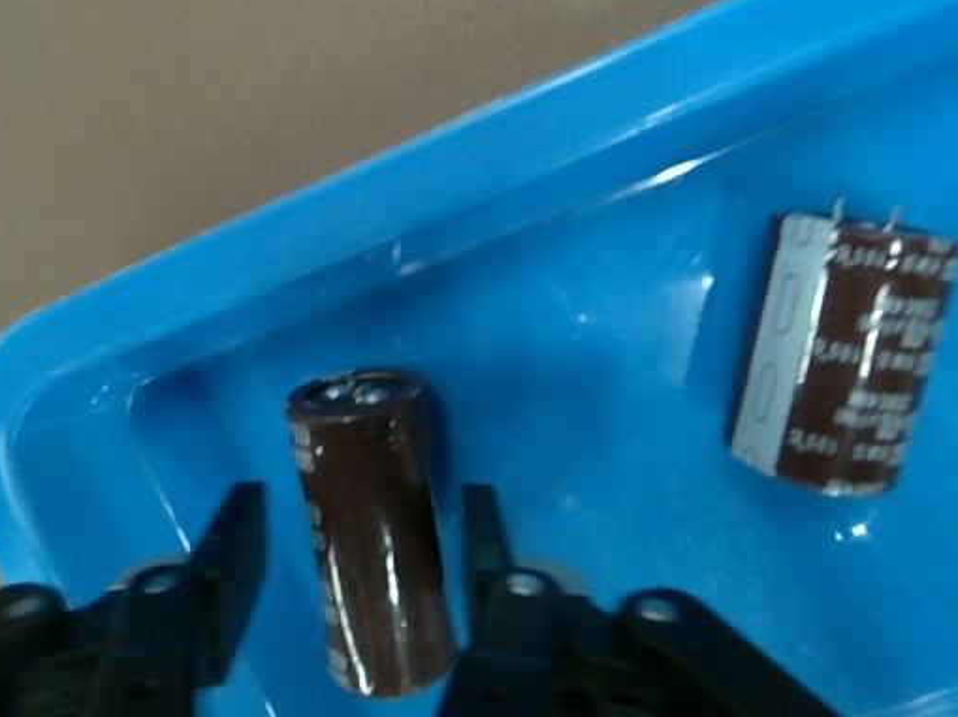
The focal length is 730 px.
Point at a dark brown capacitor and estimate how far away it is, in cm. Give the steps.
Position in the image: (356, 424)
Edge pixels: (314, 543), (433, 523)
Span in pixels = √((433 − 314)² + (543 − 523)²) = 121 px
Physical span ≈ 2.3 cm
Distance from the camera = focal length × physical span ÷ span in pixels = 730 × 2.3 ÷ 121 = 13.9 cm
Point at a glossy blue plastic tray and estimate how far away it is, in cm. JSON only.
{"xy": [554, 254], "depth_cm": 14.9}
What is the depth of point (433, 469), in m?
0.163
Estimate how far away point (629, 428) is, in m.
0.154
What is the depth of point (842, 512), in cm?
15.0
